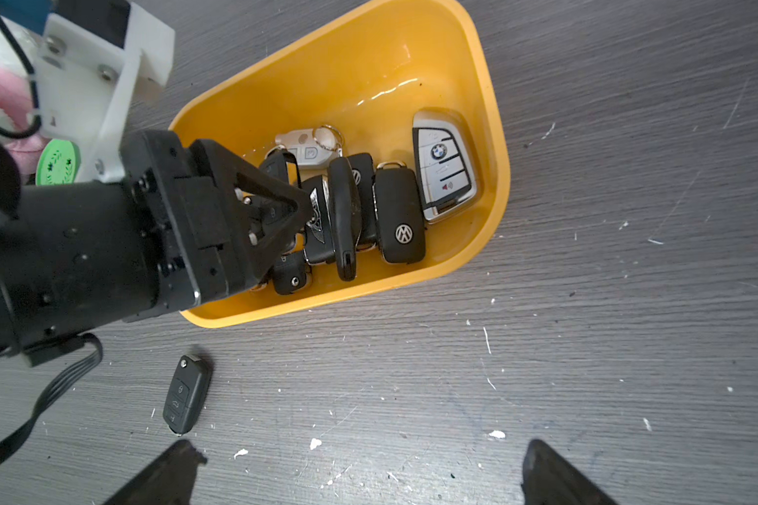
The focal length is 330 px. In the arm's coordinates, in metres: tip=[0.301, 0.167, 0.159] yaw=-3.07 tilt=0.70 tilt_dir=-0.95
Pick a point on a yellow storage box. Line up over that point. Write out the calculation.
Yellow storage box: at (494, 137)
Going straight down, the gripper lands at: (457, 370)
Error right in the image ≈ 0.033 m
Error up in the image ≈ 0.120 m
Image right, in the arm's axes = (cos(yaw), sin(yaw)) = (cos(-3.07), sin(-3.07)) = (-0.997, -0.072)
Image up, in the arm's axes = (-sin(yaw), cos(yaw)) = (0.072, -0.997)
Move = error right · image right + error up · image up = 0.033 · (-0.997, -0.072) + 0.120 · (0.072, -0.997) = (-0.024, -0.122) m
Target = tip + move = (0.301, 0.167) + (-0.024, -0.122) = (0.277, 0.045) m
Length of the move = √((-0.024)² + (-0.122)²) = 0.124 m
Lined up before moving (within 0.02 m)? 0.124 ≥ 0.02, so no
